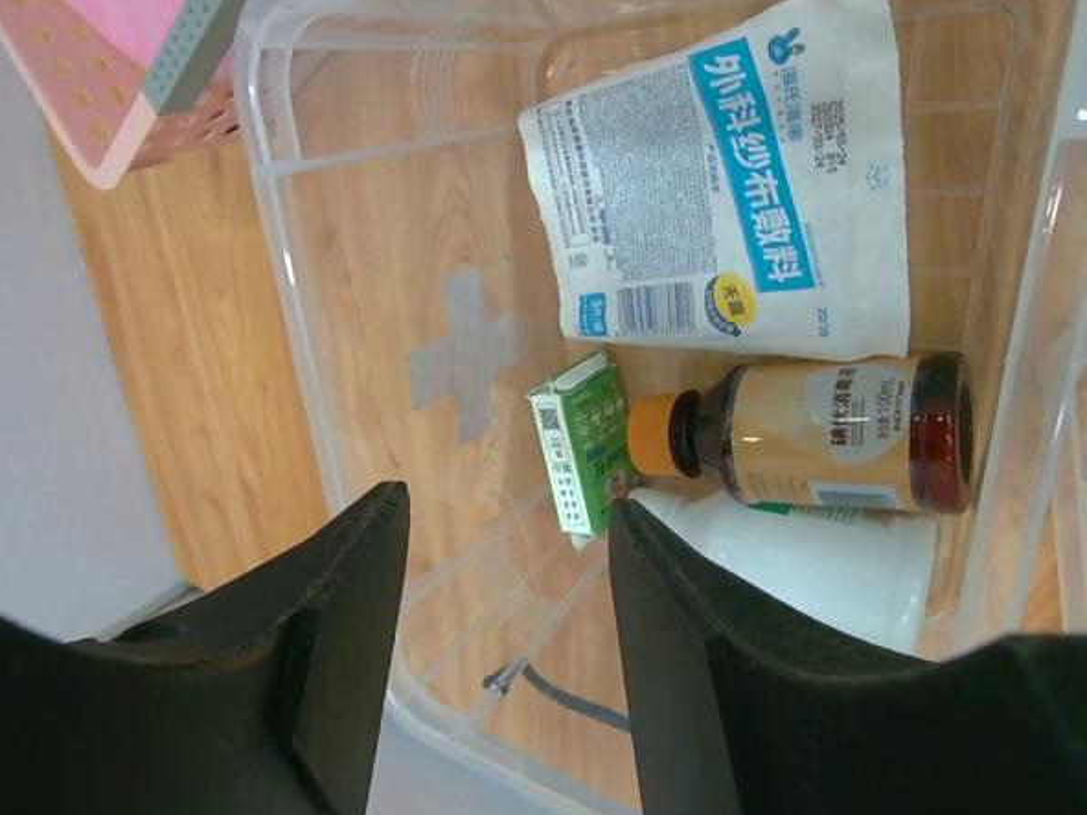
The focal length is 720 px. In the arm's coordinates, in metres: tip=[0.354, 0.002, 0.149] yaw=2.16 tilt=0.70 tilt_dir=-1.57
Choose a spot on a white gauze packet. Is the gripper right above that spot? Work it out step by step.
White gauze packet: pixel (721, 194)
Spot straight below the gripper: (712, 341)
Offset right in the image ~ -0.006 m
Offset up in the image ~ 0.044 m
Image right, in the arm's axes = (cos(yaw), sin(yaw)) = (cos(2.16), sin(2.16)) = (-0.556, 0.831)
Image up, in the arm's axes = (-sin(yaw), cos(yaw)) = (-0.831, -0.556)
Move = offset right * image right + offset up * image up = -0.006 * (-0.556, 0.831) + 0.044 * (-0.831, -0.556) = (-0.033, -0.029) m
Target = tip + move = (0.354, 0.002) + (-0.033, -0.029) = (0.321, -0.027) m
Length of the move = sqrt((-0.033)**2 + (-0.029)**2) = 0.044 m
Lined up (within 0.02 m)? 0.044 >= 0.02, so no
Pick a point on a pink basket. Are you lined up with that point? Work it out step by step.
Pink basket: pixel (87, 87)
Spot straight below the gripper: (712, 341)
Offset right in the image ~ -0.263 m
Offset up in the image ~ 0.062 m
Image right, in the arm's axes = (cos(yaw), sin(yaw)) = (cos(2.16), sin(2.16)) = (-0.556, 0.831)
Image up, in the arm's axes = (-sin(yaw), cos(yaw)) = (-0.831, -0.556)
Move = offset right * image right + offset up * image up = -0.263 * (-0.556, 0.831) + 0.062 * (-0.831, -0.556) = (0.095, -0.253) m
Target = tip + move = (0.354, 0.002) + (0.095, -0.253) = (0.449, -0.251) m
Length of the move = sqrt(0.095**2 + (-0.253)**2) = 0.270 m
Lined up (within 0.02 m)? 0.270 >= 0.02, so no
